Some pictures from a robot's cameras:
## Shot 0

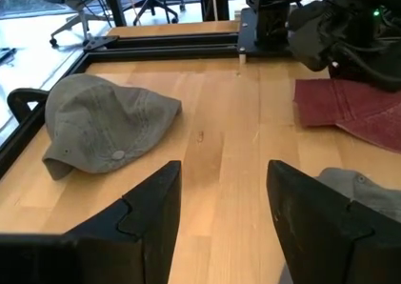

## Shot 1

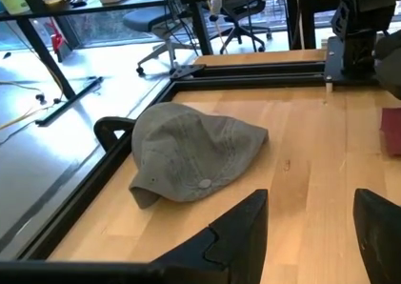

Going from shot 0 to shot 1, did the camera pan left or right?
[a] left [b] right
[a]
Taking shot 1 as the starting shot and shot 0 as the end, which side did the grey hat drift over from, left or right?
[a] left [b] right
[b]
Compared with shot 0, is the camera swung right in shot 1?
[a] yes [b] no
[b]
